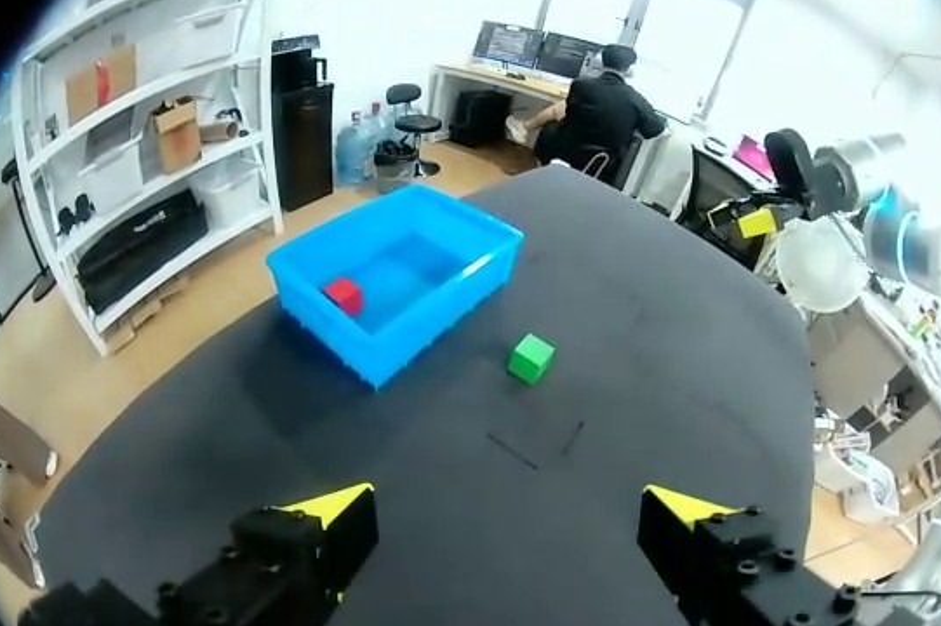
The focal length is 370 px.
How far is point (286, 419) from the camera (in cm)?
26.9
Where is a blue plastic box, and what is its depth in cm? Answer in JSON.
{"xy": [423, 253], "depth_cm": 44.1}
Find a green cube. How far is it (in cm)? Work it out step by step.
Pixel: (531, 357)
Edge pixels: (520, 376), (542, 339)
Size in pixels = √((542 − 520)² + (376 − 339)²) = 43 px
True size ≈ 4.1 cm
Depth = focal length × true size / size in pixels = 370 × 4.1 / 43 = 35.3 cm
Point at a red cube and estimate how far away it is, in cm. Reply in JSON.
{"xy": [341, 289], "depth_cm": 33.2}
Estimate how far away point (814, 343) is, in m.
1.465
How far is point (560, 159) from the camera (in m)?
1.812
